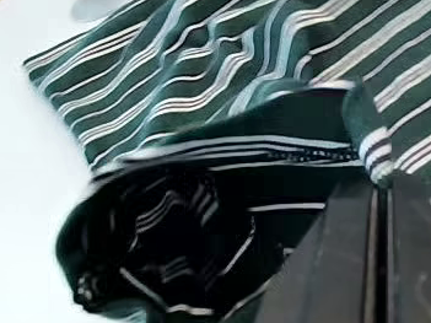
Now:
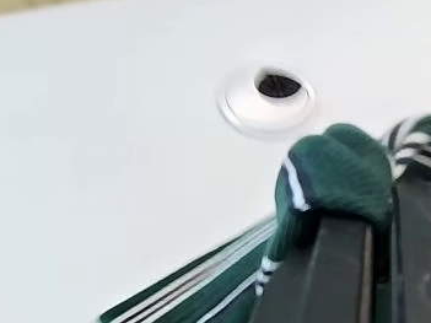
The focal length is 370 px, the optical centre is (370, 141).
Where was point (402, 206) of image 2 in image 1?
on the gripper
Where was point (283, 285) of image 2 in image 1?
on the gripper
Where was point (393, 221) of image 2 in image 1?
on the gripper
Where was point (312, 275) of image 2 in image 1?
on the gripper
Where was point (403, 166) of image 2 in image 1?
on the gripper
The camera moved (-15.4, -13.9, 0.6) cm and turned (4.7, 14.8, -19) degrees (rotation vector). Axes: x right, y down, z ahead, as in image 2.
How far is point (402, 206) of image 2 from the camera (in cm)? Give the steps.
Match in image 1: it moves with the camera, so can't triangulate
Estimated depth ≈ 7.3 cm
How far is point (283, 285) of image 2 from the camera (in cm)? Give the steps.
Match in image 1: it moves with the camera, so can't triangulate
Estimated depth ≈ 6.0 cm
